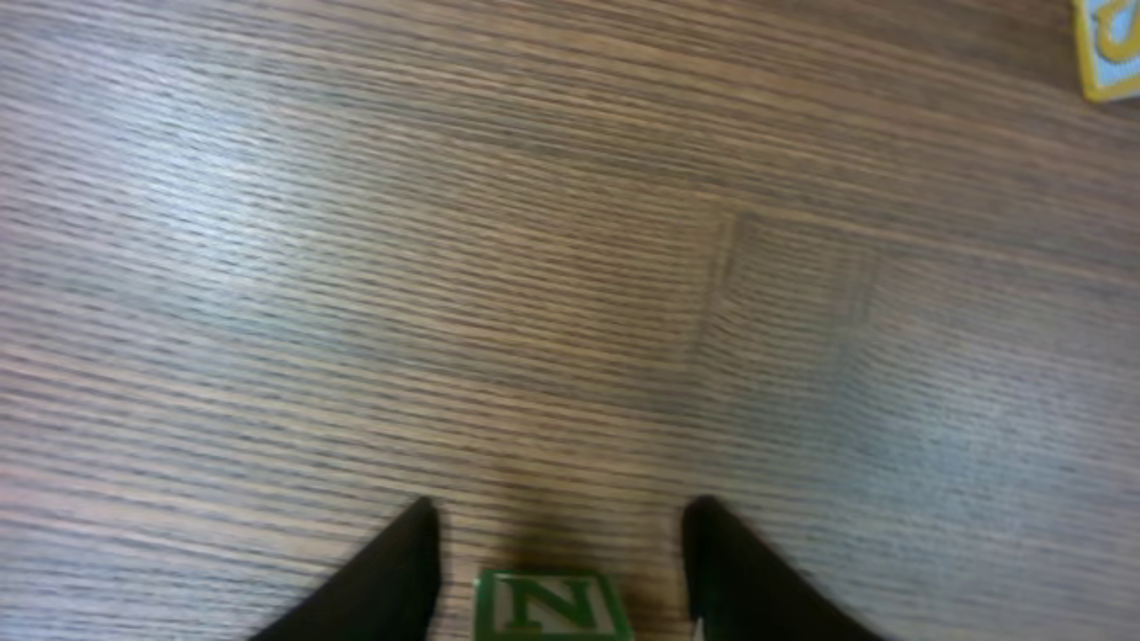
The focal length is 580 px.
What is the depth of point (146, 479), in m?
0.120
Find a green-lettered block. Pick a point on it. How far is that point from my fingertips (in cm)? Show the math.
Where the fingertips would meet: at (566, 526), depth ≈ 9.5 cm
Green-lettered block: at (560, 606), depth ≈ 11.2 cm
Ahead = object depth − fingertip depth = 11.2 − 9.5 = 1.7 cm
Right of the fingertips ≈ -0.1 cm
Down from the fingertips ≈ 2.2 cm
Total distance = √(ahead² + right² + down²) = √(1.7² + (-0.1)² + 2.2²) = 2.8 cm
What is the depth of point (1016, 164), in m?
0.145
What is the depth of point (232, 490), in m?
0.122
